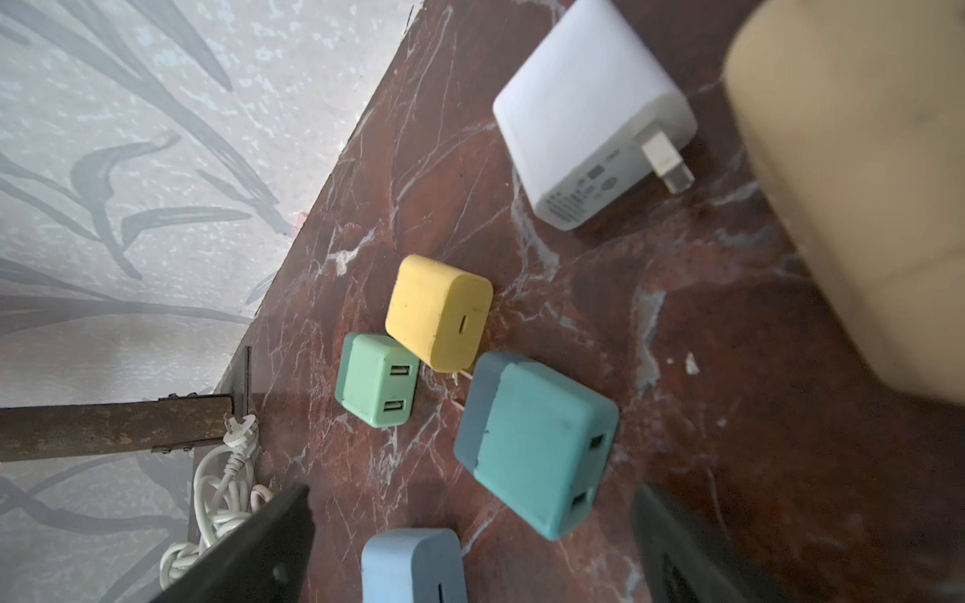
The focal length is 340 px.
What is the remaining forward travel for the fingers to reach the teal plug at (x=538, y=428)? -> Roughly 1.6 centimetres.
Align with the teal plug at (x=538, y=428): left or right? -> Right.
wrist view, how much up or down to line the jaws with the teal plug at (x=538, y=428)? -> 0.9 centimetres up.
